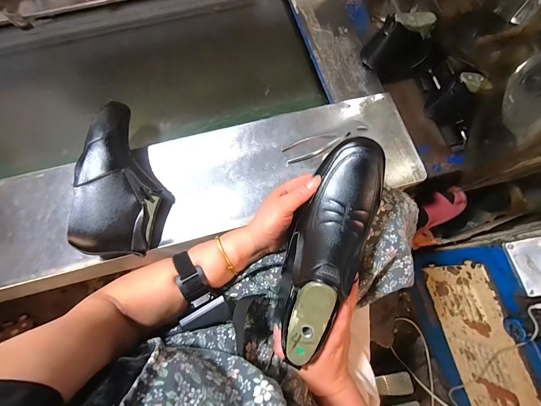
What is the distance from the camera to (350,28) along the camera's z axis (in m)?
0.704

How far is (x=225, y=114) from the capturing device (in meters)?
0.637

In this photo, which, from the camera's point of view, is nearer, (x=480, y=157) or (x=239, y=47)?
(x=480, y=157)

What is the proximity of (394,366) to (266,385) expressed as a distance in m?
1.064

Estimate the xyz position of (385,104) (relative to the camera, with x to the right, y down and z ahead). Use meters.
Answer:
(0.264, -0.226, 0.618)

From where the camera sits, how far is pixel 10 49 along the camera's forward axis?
0.675m

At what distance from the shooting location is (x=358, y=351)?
42.8cm

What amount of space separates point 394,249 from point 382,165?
0.431 ft

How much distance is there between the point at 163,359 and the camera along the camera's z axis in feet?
0.806

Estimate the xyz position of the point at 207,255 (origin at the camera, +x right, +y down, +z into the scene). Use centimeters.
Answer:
(-8.5, 7.0, 36.1)

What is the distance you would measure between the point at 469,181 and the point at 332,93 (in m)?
0.385

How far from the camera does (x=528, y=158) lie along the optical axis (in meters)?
0.504

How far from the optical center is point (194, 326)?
0.362m

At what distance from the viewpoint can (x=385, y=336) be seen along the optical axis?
3.373 feet

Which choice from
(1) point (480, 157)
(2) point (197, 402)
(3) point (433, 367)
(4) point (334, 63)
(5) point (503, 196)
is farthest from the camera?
(3) point (433, 367)

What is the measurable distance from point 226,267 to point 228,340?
0.095 m

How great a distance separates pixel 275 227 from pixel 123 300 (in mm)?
204

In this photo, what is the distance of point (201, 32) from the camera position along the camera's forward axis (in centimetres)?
75.4

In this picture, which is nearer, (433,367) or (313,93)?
(313,93)

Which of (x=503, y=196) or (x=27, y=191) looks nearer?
(x=27, y=191)

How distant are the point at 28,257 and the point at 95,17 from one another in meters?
0.646

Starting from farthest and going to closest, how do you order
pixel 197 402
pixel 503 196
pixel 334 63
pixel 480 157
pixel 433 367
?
pixel 433 367 > pixel 503 196 > pixel 334 63 > pixel 480 157 > pixel 197 402

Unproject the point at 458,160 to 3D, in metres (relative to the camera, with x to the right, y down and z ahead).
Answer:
(0.457, -0.104, 0.654)
